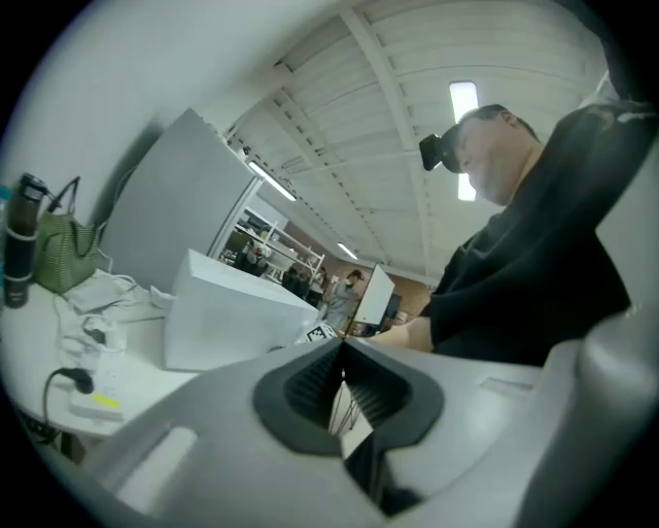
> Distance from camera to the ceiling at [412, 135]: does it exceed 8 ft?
No.
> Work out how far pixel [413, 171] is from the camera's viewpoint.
Around 5.3 ft.
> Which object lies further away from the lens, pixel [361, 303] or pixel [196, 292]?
Pixel [361, 303].
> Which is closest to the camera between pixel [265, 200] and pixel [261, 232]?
Pixel [261, 232].
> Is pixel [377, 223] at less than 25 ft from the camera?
Yes.
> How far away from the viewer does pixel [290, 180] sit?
Around 10.6 ft.
